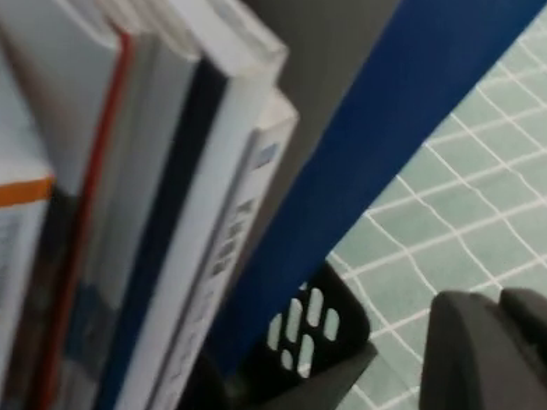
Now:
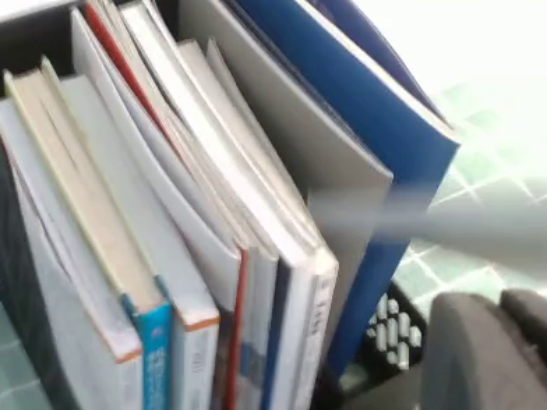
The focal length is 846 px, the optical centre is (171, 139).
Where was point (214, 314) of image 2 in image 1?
[41, 174]
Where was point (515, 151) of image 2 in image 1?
hidden
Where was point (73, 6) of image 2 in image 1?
out of view
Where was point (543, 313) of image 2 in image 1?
on the gripper
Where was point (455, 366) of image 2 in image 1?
on the gripper
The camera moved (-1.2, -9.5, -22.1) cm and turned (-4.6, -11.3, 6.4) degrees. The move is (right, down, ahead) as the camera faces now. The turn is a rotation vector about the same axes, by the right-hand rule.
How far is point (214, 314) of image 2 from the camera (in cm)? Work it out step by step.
In image 1: (41, 174)
Lens distortion: small
Without the rotation = (41, 174) rotated by (4.6, 11.3, -6.4) degrees = (210, 111)
Disparity in y = 111 - 314 = -203 px
Pixels from centre = 111 - 139 = -28 px
Depth = (focal length × move down - pixels from centre × move ahead) / disparity = (846 × (-9.5) - (-28) × (-22.1)) / (-203) = (-8037 - 618.8) / (-203) = -8655.8 / (-203) = 42.6 cm
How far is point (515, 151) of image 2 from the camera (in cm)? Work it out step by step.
In image 1: hidden, so can't triangulate
Estimated depth ≈ 87.7 cm
